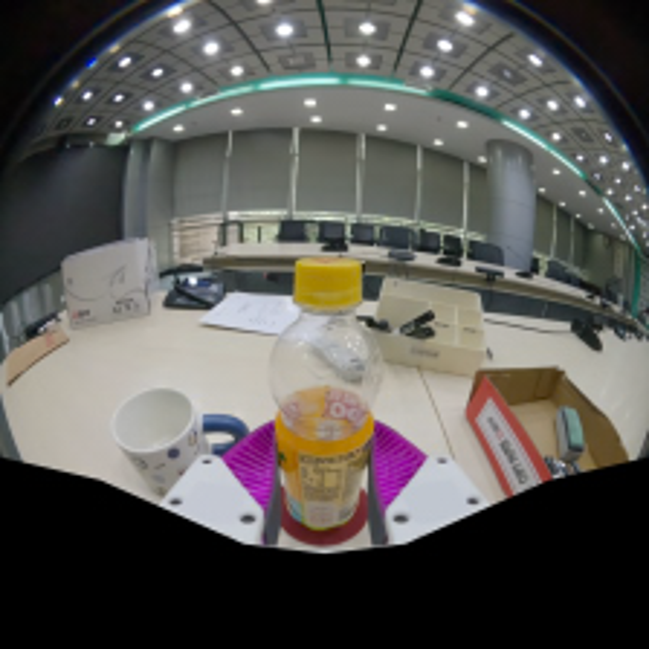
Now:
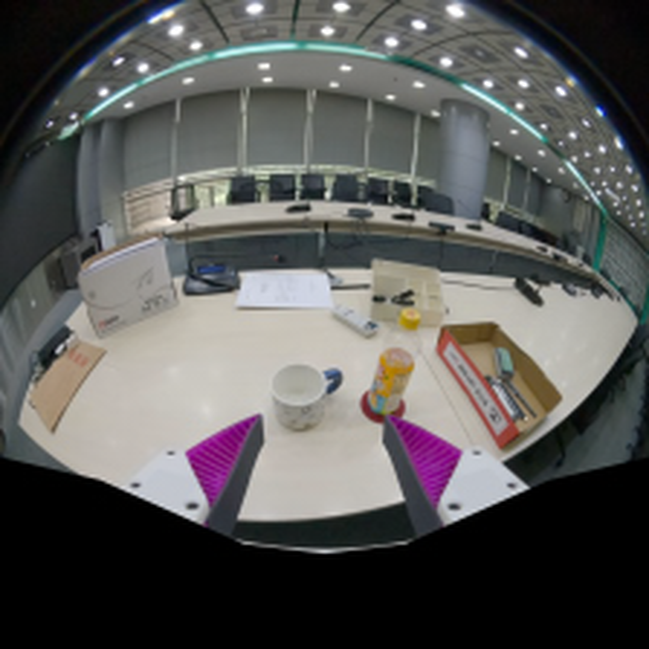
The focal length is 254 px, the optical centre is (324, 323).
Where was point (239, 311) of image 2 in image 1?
[202, 328]
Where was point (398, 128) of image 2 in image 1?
[447, 177]
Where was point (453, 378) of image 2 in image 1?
[487, 464]
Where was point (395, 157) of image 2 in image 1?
[446, 209]
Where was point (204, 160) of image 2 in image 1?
[255, 199]
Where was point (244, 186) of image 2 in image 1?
[292, 229]
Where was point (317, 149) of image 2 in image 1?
[367, 197]
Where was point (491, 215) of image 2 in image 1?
[540, 270]
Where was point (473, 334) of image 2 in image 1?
[527, 388]
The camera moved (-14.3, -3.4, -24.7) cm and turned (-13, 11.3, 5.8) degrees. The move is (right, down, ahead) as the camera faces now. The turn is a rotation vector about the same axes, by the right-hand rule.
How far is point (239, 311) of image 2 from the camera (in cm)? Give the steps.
Same point in image 1: (202, 328)
Lens distortion: too large to triangulate
Depth by eye ~ 71.9 cm
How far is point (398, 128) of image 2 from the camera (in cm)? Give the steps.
Same point in image 1: (447, 177)
Lens distortion: too large to triangulate
Depth by eye ~ 439.1 cm
